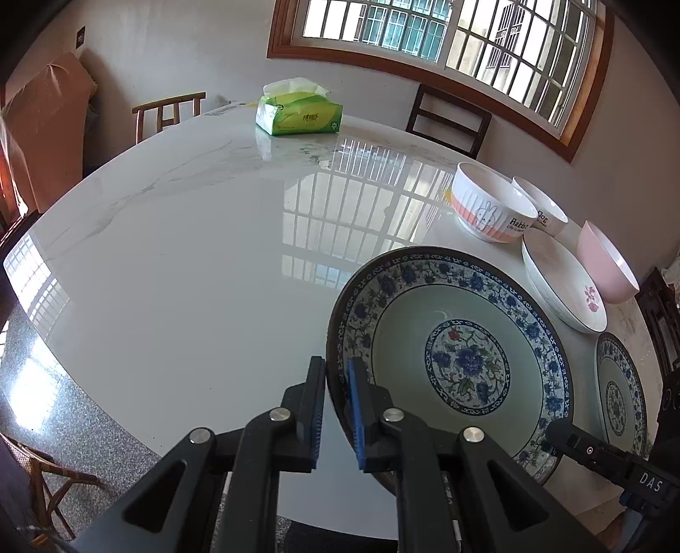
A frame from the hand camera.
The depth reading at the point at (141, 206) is 21.7 cm.
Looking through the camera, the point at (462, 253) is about 20.6 cm away.
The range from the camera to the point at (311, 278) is 19.1 cm.
